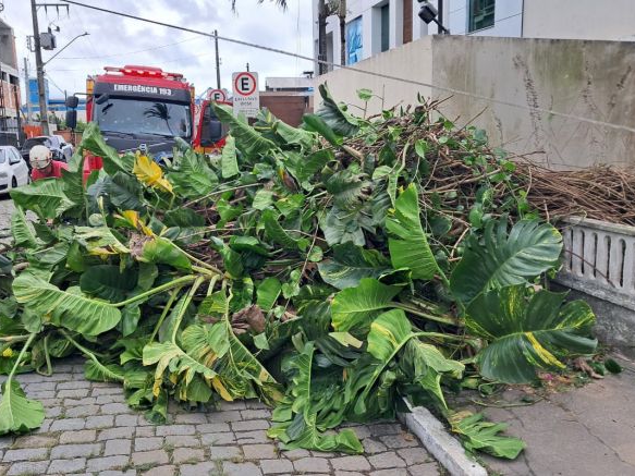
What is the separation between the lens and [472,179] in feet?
16.1

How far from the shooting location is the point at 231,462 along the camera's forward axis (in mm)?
3307

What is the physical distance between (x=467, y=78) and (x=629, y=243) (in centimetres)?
426

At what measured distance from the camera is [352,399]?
3558 mm

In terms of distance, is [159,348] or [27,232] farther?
[27,232]

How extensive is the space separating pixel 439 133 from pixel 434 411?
2640 millimetres

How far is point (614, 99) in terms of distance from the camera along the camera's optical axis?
27.1ft

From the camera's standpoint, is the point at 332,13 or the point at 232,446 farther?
the point at 332,13

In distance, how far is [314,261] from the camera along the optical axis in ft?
14.4

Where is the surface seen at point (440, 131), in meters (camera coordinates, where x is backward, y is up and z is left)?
(-5.35, 0.97, -1.12)

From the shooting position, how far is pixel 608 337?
4.40 meters

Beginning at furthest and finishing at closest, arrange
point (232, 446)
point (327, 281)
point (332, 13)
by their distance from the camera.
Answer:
point (332, 13) > point (327, 281) > point (232, 446)

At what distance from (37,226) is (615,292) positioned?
4.81 metres

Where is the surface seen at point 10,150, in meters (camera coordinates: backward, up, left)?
(-18.36, 2.77, 9.75)

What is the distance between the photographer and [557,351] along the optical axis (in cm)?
312

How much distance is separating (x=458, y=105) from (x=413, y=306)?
4.67 meters

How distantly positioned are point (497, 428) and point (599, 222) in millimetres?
1937

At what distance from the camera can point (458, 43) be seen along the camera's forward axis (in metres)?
7.72

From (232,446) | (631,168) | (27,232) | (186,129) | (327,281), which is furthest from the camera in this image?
(186,129)

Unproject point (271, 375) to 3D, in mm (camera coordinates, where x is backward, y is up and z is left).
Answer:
(-4139, -973, 325)

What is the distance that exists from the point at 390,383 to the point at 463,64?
5506 millimetres

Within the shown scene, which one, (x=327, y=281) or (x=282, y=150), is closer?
(x=327, y=281)

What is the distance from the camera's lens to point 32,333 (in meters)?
4.36
